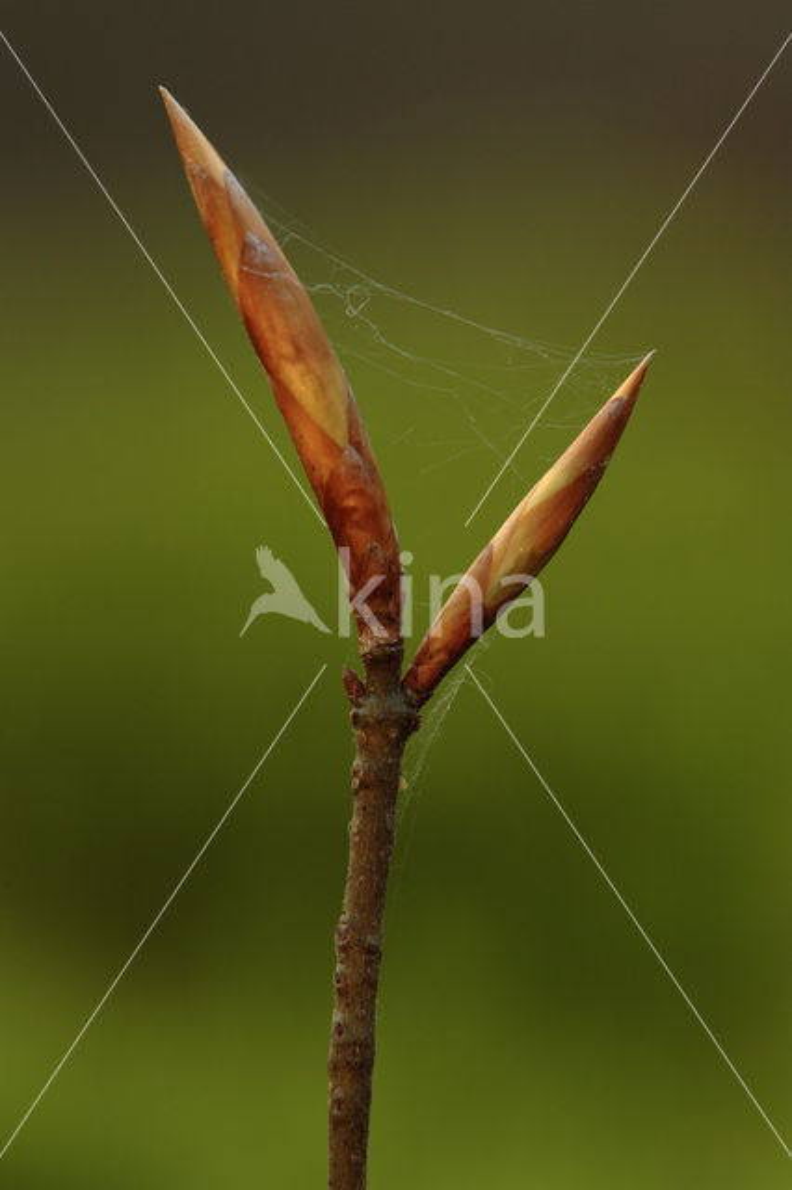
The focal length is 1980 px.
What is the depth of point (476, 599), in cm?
7.4
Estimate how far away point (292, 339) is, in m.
0.072
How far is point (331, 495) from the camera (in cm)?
7.2
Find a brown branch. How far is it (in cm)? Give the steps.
Position in the image: (365, 904)
Edge pixels: (343, 1187), (387, 647)
Span in pixels = √((387 - 343)² + (1187 - 647)²) = 542 px
Actual span ≈ 2.0 cm
Depth = focal length × actual span / span in pixels = 1980 × 2.0 / 542 = 7.3 cm
